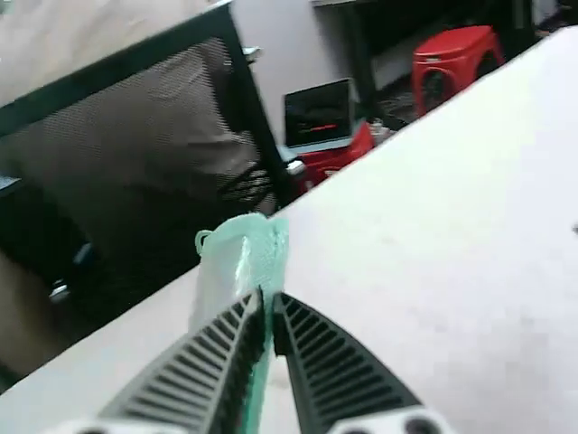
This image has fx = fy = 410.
Under 100 centimetres from the camera, the red stool at (x=452, y=59)?
Answer:
no
From this vantage point, how far off is pixel (x=309, y=42), in cm?
Answer:
~232.0 centimetres
Judging from the image, how far is the red stool at (x=452, y=59) from pixel (x=309, y=42), in cm?
Answer:
~85.9 centimetres
